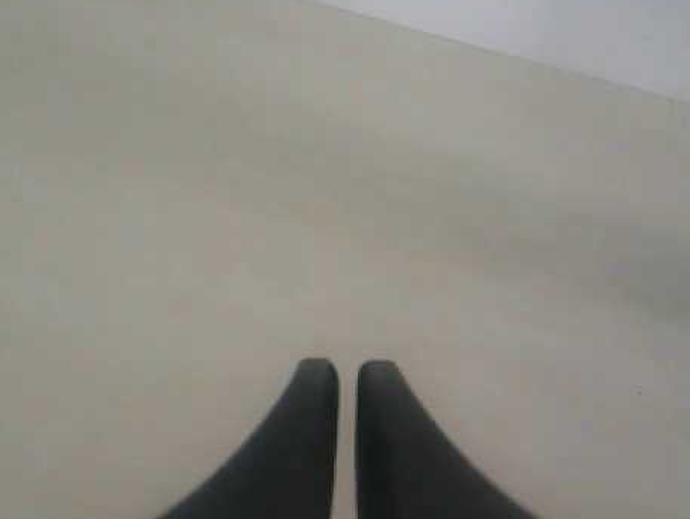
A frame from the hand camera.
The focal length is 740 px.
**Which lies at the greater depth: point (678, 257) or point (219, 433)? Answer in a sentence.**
Comparing point (678, 257) with point (219, 433), the object at greater depth is point (678, 257).

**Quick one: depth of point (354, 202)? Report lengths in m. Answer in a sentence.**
Point (354, 202) has a depth from the camera of 0.432m.

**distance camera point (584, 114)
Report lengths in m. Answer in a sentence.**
The range from the camera to point (584, 114) is 0.582m.

